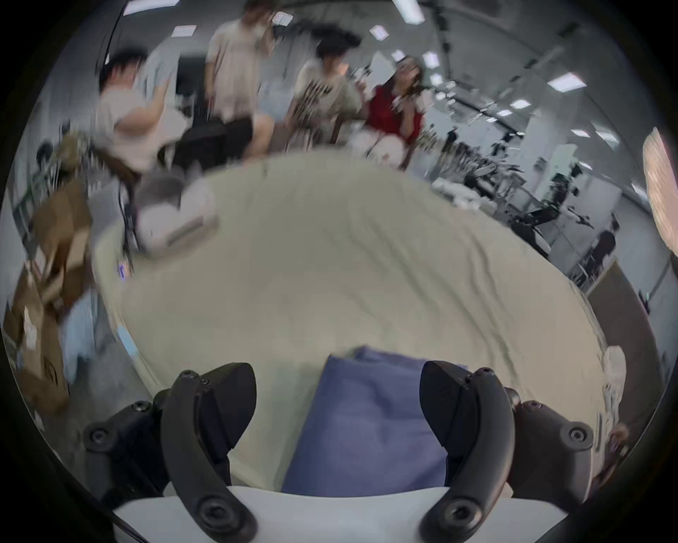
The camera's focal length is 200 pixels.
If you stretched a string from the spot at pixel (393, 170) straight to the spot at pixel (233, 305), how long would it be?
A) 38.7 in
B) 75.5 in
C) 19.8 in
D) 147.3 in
A) 38.7 in
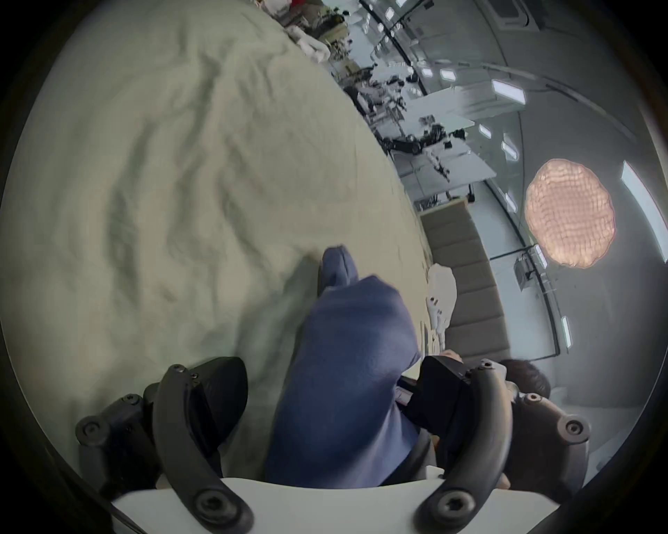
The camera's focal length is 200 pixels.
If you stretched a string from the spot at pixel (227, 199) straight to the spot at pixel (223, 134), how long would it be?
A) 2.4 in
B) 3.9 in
A) 2.4 in
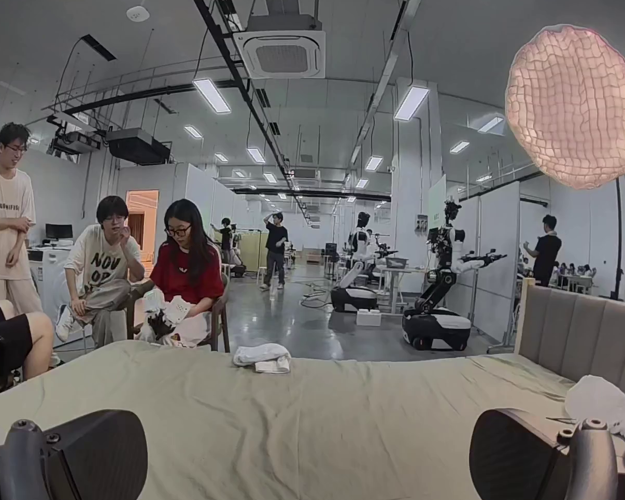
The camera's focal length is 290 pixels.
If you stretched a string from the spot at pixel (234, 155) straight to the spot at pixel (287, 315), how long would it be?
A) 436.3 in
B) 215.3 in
B) 215.3 in
